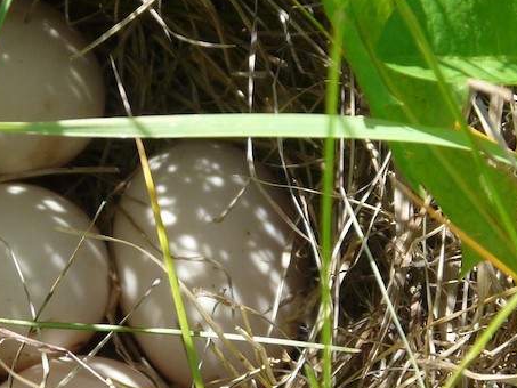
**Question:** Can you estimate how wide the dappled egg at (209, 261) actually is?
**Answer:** roughly 1.6 in

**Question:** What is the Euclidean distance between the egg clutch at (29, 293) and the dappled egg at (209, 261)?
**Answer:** roughly 1.6 in

